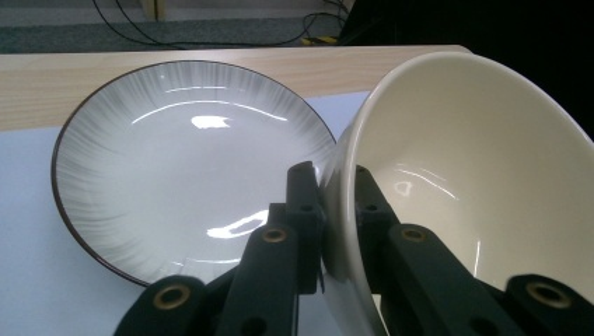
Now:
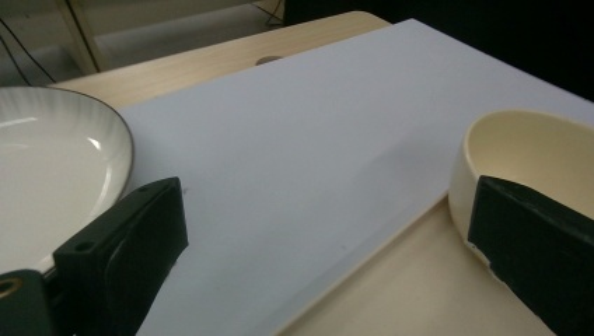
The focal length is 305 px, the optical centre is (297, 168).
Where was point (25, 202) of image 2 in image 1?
[243, 176]
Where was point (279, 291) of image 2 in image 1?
hidden
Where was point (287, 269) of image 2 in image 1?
hidden
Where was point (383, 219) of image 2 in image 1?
hidden
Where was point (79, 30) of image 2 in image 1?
out of view
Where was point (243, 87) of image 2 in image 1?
hidden
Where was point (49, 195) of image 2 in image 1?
[260, 175]
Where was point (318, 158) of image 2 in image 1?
hidden
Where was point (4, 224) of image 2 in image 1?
[232, 193]
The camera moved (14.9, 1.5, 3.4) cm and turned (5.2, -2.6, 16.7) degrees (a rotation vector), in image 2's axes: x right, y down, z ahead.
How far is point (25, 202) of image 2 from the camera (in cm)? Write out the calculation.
Same point in image 1: (243, 176)
Lens distortion: small
With the camera's turn undone = (243, 176) rotated by (-5.2, 2.6, -16.7) degrees = (265, 217)
Parallax in x = 265 − 25 = 240 px
Pixels from centre = 265 − 297 = -32 px
Depth = (focal length × move right − pixels from centre × move ahead) / parallax = (305 × 14.9 − (-32) × 3.4) / 240 = (4544.5 − (-108.8)) / 240 = 4653.3 / 240 = 19.4 cm
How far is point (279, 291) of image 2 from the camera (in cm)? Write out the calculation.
Same point in image 1: hidden, so can't triangulate
Depth ≈ 17.4 cm
